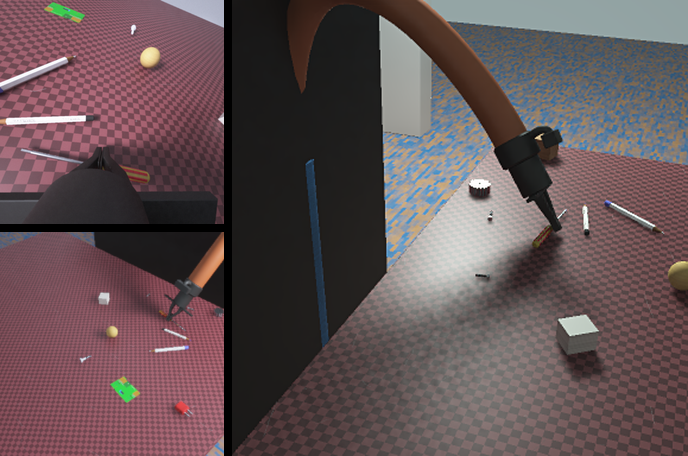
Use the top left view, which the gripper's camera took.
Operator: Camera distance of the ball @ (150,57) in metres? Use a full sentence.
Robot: The distance from the camera to the ball @ (150,57) comes out to 0.226 metres.
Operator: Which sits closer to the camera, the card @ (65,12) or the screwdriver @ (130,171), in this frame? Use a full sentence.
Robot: Of the card @ (65,12) and the screwdriver @ (130,171), the shallower in depth is the screwdriver.
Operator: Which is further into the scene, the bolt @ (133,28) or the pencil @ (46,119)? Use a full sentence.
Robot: Of the bolt @ (133,28) and the pencil @ (46,119), the one farther from the camera is the bolt.
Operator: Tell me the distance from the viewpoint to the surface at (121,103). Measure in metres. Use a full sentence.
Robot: The surface at (121,103) lies at roughly 0.188 metres from the camera.
